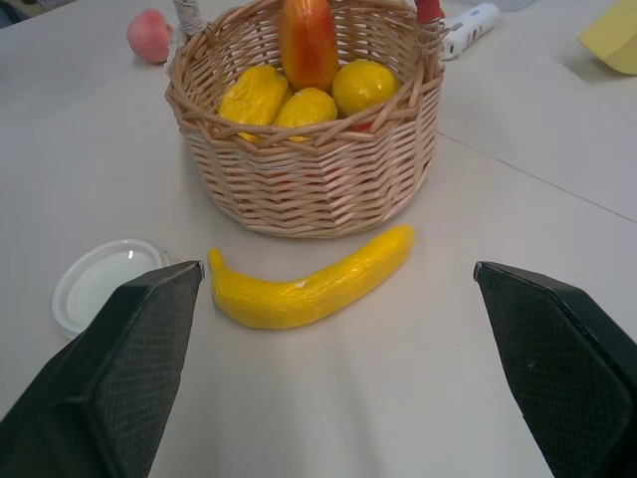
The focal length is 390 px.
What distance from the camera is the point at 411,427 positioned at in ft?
0.694

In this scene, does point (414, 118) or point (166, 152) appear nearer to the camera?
point (414, 118)

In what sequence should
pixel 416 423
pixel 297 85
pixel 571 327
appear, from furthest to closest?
pixel 297 85, pixel 416 423, pixel 571 327

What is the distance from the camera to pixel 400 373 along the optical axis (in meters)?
0.233

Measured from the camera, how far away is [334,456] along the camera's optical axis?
0.211 metres

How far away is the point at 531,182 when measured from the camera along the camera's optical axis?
0.308 m

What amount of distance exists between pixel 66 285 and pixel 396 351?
0.241m

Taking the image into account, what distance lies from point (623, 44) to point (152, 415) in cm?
46.4

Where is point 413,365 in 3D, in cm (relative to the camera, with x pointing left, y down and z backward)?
(-6.2, 7.7, -23.5)

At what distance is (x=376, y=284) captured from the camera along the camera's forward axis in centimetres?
25.6

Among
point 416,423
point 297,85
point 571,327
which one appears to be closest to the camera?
point 571,327

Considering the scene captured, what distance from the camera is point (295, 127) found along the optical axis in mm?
207

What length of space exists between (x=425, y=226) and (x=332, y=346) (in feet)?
0.377

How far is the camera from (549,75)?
1.301 ft

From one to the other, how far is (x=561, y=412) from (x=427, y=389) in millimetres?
169

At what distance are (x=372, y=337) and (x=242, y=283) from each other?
89 mm

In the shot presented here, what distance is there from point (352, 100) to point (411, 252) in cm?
13.6

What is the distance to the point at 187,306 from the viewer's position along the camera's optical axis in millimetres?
92

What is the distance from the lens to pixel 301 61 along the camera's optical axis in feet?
1.042

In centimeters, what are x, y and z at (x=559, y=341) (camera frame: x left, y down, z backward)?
(-4.4, 1.8, -6.8)

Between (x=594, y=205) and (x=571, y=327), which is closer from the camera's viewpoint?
(x=571, y=327)

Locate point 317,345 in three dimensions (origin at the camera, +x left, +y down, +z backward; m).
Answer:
(-0.004, 0.069, -0.252)
